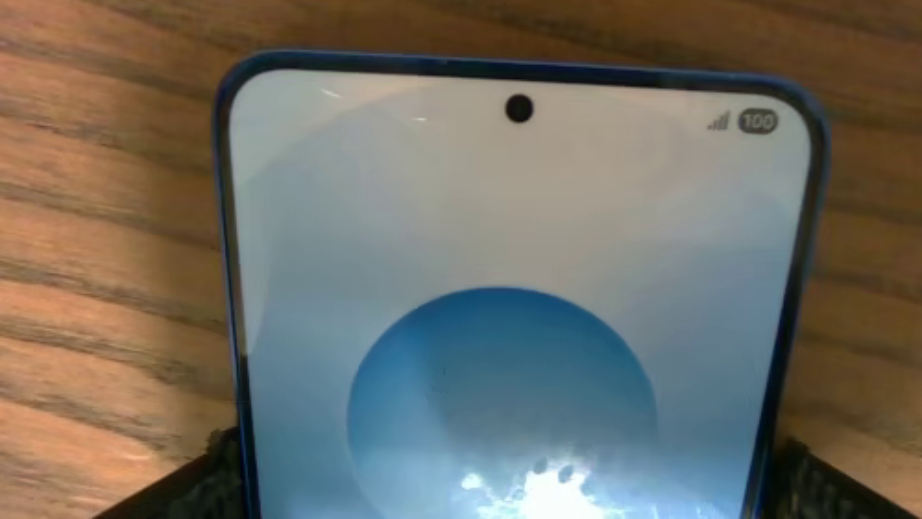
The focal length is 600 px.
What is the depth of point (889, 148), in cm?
8.0
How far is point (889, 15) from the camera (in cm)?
7.5
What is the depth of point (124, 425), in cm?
9.3
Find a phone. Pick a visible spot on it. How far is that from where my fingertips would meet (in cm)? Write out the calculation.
Where the fingertips would meet: pixel (505, 484), depth ≈ 9.5 cm
Phone: pixel (520, 228), depth ≈ 7.4 cm
Forward = object depth − fingertip depth = 7.4 − 9.5 = -2.1 cm
Right of the fingertips ≈ 0.2 cm
Down from the fingertips ≈ -3.9 cm
Distance = √(forward² + right² + down²) = √((-2.1)² + 0.2² + (-3.9)²) = 4.4 cm
